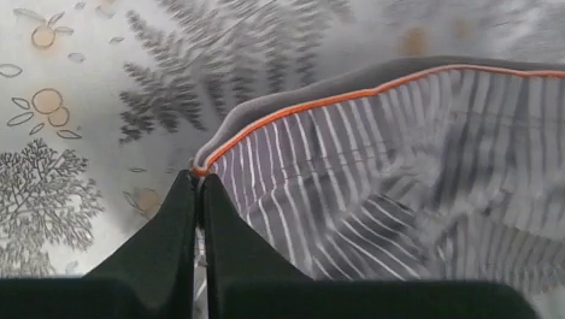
Farther one, the surface at [496, 9] or the surface at [34, 21]?
the surface at [496, 9]
150 mm — is the surface at [295, 189] closer than that to the camera?
no
The surface at [412, 131] is how far from the camera? Use mm.
About 256 mm from the camera.
please estimate depth for the surface at [75, 232]
Use mm.
Roughly 195 mm.
What's nearer the camera in this picture, the surface at [34, 83] or the surface at [196, 119]?
It looks like the surface at [34, 83] is nearer.
Give an estimate of the distance between the surface at [412, 131] and the surface at [34, 21]. Use mm.
Approximately 175 mm.
